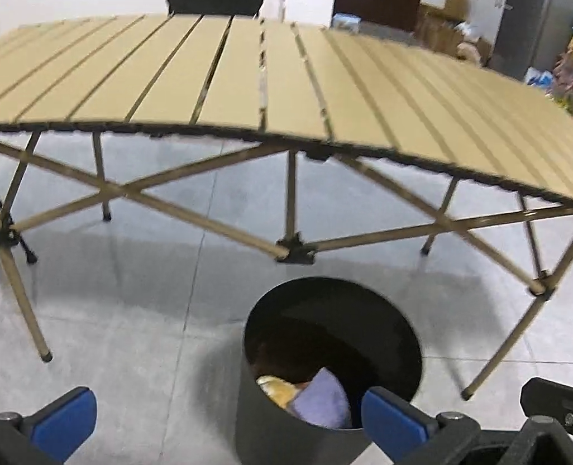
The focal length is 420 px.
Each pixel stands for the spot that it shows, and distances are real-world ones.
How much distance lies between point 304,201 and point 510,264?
2.274 ft

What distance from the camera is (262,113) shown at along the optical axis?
1.247 feet

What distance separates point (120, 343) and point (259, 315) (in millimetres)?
360

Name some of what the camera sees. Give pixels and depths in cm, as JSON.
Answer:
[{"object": "purple cloth", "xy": [322, 405], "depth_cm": 53.9}, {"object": "black round bin", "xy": [289, 452], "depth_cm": 43.9}]

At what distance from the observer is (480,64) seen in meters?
2.925

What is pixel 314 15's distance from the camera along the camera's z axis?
1791 mm

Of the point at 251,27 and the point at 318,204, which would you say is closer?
the point at 251,27

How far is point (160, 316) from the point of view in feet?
2.545

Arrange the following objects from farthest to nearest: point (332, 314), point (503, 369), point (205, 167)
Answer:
1. point (503, 369)
2. point (332, 314)
3. point (205, 167)

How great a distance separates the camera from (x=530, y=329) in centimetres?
91.1

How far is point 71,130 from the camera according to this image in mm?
335

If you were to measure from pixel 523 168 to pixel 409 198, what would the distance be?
137mm

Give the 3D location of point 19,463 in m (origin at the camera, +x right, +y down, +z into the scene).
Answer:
(-0.051, 0.043, 0.059)

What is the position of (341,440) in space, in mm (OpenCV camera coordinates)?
(63, 214, 395)

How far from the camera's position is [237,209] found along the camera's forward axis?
1077 mm

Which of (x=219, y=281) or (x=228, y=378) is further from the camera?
(x=219, y=281)

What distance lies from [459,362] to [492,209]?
717 mm

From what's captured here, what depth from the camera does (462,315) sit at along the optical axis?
91.0 centimetres
